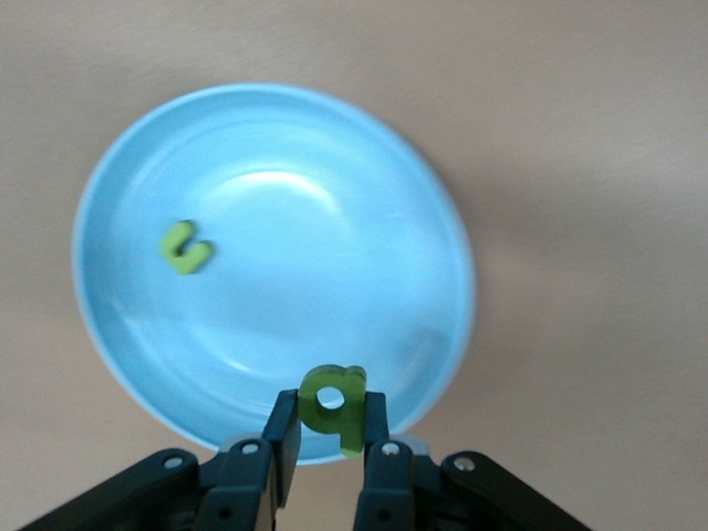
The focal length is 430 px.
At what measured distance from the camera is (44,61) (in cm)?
21.5

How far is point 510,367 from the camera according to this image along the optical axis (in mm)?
241

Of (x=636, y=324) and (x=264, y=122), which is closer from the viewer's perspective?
(x=264, y=122)

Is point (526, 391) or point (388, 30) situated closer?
point (388, 30)

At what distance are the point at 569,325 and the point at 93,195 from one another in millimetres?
252

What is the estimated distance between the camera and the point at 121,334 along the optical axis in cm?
23.7

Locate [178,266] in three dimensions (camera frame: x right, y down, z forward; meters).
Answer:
(-0.095, -0.002, 0.227)

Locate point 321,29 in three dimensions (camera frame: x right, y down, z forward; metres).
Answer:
(-0.017, -0.113, 0.199)

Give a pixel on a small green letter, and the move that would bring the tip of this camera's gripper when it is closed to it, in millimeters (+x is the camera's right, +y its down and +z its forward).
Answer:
(177,243), offset (-84, -76, 60)

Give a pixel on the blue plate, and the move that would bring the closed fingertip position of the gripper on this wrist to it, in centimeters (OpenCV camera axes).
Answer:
(199, 145), offset (-6.8, -12.4, 4.7)

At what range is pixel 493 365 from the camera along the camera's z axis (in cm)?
24.1

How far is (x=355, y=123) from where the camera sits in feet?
0.611

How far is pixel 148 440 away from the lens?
0.283 m

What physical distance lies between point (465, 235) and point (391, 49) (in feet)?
0.316

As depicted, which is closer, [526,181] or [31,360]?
[526,181]

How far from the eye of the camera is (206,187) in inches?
8.71

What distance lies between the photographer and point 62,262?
0.816ft

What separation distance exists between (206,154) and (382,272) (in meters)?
0.107

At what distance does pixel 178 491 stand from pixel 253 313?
140 millimetres
